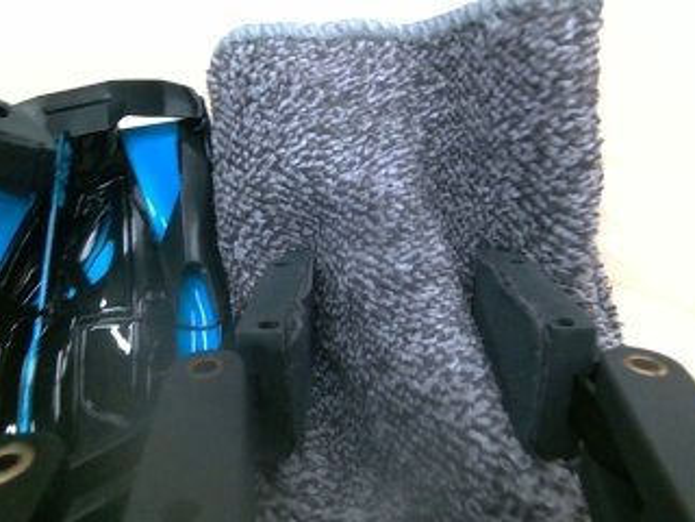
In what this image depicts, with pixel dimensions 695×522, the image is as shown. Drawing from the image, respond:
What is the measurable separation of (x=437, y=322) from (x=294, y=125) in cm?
4.8

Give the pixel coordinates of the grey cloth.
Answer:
(405,164)

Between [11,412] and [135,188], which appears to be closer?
[11,412]

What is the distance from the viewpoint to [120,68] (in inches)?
6.46

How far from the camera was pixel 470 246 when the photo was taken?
9.6cm

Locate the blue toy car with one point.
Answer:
[90,294]

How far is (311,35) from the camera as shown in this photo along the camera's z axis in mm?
99

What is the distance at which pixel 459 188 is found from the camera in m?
0.097

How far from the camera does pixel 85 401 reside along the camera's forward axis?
8.3cm

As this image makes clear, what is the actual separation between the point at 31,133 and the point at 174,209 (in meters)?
0.032

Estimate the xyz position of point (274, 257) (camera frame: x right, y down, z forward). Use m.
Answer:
(-0.014, -0.001, 0.093)

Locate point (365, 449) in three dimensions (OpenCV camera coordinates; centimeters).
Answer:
(0.3, 3.4, 8.6)

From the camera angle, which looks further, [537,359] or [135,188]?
[135,188]

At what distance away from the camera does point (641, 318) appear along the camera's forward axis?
0.115 m

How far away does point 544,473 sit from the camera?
0.072 m

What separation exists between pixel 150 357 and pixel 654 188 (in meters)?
0.134

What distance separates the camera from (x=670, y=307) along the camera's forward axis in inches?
4.53

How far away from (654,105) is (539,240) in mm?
85
